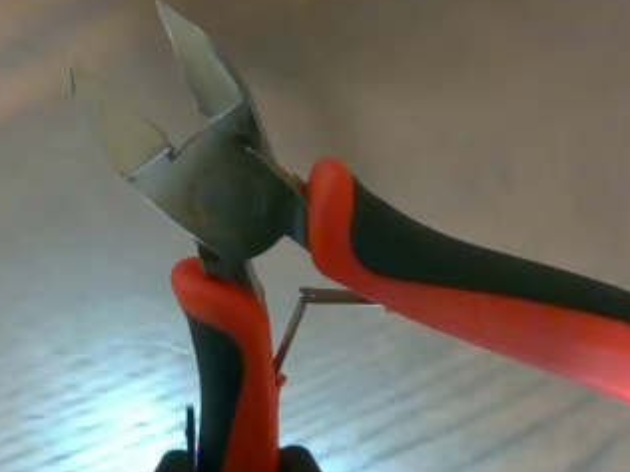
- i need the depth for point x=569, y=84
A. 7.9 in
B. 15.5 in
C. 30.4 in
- A.
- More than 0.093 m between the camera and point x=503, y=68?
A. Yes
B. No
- A.
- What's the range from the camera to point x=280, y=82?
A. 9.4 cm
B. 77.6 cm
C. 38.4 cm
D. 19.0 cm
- D.
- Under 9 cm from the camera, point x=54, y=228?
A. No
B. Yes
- A.
